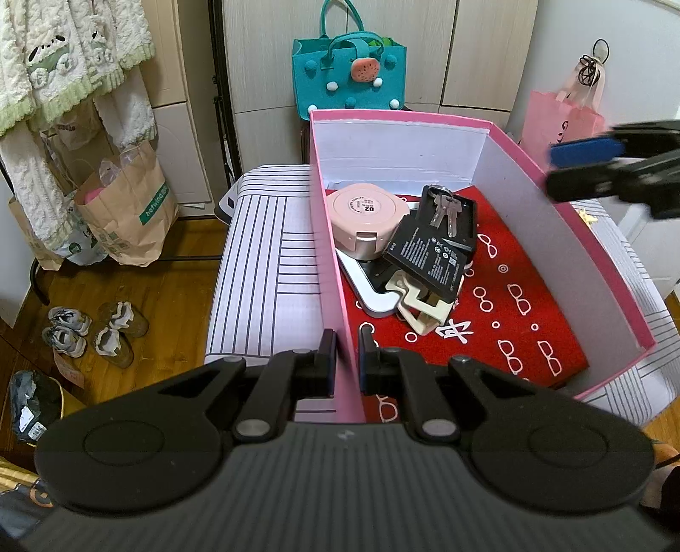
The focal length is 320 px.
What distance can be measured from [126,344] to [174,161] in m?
0.686

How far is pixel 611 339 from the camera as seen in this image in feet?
0.551

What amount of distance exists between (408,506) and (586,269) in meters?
0.241

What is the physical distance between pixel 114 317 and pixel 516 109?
1.693m

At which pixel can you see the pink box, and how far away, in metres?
(570,237), 0.214 metres

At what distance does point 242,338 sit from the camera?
0.781ft

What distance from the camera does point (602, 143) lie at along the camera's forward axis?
0.147m

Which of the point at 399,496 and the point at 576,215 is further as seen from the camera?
the point at 576,215

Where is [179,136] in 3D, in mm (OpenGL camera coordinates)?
(-597, 452, -968)

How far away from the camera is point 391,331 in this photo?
9.46 inches

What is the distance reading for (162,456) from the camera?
0.148 ft

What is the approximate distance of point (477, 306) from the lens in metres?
0.252

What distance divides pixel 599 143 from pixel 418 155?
0.202 m

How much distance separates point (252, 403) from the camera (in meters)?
0.066

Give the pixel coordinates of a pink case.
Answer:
(366,214)

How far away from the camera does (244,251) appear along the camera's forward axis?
0.979ft

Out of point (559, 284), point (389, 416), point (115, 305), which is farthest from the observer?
point (115, 305)

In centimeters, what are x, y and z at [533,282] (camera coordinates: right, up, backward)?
(17.3, -1.9, -25.4)
